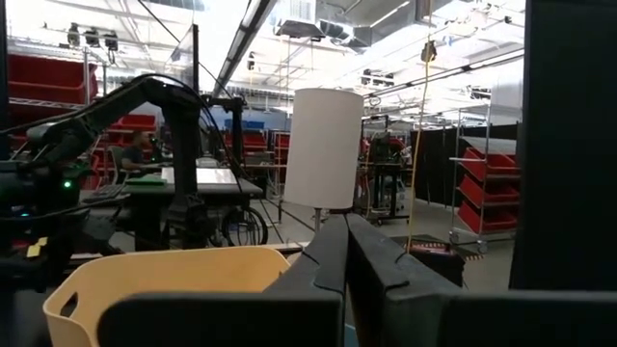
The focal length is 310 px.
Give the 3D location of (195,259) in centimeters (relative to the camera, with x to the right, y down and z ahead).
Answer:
(-18.5, 13.3, 48.8)

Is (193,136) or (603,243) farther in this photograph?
(603,243)

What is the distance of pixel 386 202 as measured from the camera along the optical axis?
14.602ft

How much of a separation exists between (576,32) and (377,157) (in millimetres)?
3454

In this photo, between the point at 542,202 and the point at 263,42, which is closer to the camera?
the point at 542,202

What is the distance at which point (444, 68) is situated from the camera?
14.865 feet

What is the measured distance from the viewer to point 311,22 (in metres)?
3.492

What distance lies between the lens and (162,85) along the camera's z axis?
2.011 feet

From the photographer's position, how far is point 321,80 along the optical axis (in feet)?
15.997

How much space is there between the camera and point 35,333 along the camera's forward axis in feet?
1.497

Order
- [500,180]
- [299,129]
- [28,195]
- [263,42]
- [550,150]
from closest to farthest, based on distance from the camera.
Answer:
[28,195], [299,129], [550,150], [500,180], [263,42]

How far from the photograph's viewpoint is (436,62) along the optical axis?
449.8 centimetres

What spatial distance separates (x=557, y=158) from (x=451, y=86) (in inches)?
163.99

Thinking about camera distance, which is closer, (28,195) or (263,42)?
(28,195)

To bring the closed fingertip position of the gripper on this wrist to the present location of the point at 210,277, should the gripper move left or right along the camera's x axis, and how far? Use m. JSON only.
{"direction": "left", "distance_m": 0.173}

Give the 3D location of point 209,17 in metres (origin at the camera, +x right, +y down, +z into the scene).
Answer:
(-1.190, -1.819, 3.577)

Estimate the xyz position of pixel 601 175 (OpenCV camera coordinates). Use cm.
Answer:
(84.5, 0.2, 90.3)

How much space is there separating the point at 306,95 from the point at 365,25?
379.1cm

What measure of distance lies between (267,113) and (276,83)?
510mm

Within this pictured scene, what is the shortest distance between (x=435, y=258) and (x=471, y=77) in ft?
11.358

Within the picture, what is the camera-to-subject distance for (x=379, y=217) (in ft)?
13.261

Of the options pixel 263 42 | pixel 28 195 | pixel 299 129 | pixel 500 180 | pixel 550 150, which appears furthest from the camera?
pixel 263 42

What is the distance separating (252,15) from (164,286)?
3014 mm

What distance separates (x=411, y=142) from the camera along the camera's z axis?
4.969 meters

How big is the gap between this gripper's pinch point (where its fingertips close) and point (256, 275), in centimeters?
41.2

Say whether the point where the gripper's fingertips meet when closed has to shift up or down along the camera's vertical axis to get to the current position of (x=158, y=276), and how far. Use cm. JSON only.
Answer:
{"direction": "down", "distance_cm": 13.5}

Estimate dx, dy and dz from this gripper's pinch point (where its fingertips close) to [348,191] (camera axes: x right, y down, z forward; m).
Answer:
(0.063, 0.015, 0.530)
